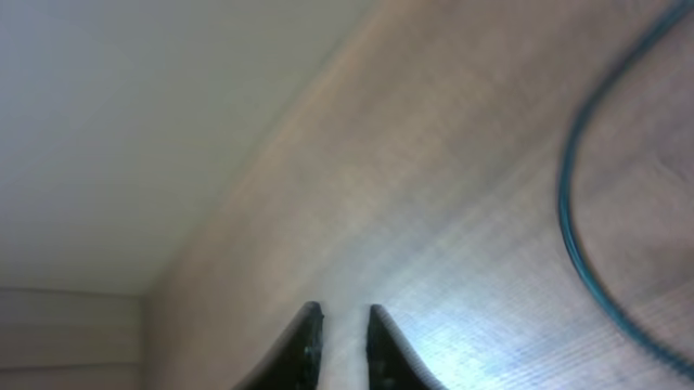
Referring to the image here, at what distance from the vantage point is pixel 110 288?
0.549 m

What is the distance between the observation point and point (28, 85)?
31.8 cm

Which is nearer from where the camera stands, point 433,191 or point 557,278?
point 557,278

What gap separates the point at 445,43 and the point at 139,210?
1.383ft

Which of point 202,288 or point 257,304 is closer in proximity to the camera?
point 257,304

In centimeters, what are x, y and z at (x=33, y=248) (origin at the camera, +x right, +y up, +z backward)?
(-40.8, -6.8, -45.1)

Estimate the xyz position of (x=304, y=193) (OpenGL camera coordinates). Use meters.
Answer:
(-0.048, 0.003, -0.392)

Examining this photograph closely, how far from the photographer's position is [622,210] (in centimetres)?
18.6

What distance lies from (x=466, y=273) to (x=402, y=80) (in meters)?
0.188

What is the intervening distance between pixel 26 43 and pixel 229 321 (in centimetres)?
33.7

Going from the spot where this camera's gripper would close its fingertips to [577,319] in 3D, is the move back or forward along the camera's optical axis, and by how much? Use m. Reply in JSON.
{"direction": "forward", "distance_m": 0.092}

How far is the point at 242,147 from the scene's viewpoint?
1.451ft

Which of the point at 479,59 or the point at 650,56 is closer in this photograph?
the point at 650,56

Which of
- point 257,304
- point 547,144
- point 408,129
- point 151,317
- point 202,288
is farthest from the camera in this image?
point 151,317

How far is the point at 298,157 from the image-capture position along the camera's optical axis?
0.418 meters

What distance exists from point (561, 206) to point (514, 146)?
0.170ft

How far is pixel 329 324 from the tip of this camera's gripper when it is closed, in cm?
23.2

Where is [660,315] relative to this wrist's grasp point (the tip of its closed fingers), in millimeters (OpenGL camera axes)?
(150, -23, -70)

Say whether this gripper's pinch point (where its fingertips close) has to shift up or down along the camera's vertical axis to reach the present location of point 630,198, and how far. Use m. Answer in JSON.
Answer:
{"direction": "up", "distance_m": 0.032}

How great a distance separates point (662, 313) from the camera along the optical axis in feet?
0.542

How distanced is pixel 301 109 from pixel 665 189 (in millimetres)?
347

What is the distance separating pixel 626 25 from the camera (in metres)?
0.210

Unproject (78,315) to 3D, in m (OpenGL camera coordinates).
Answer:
(-0.393, -0.175, -0.508)

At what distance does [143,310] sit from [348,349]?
1.449ft

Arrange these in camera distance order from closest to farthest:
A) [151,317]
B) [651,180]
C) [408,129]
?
[651,180] < [408,129] < [151,317]

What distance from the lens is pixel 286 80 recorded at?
0.394 metres

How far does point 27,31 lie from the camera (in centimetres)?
28.9
